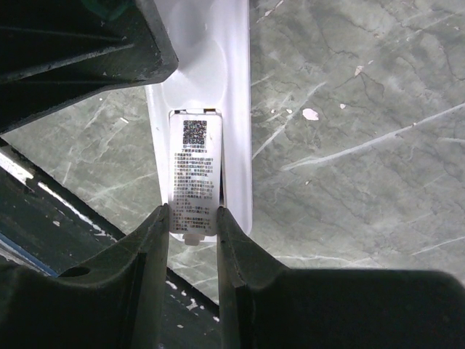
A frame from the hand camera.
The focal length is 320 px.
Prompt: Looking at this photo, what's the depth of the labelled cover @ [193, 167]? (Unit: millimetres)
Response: 141 mm

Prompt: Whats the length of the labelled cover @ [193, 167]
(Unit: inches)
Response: 2.2 in

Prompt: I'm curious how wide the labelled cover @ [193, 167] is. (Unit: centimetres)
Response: 2.3 cm

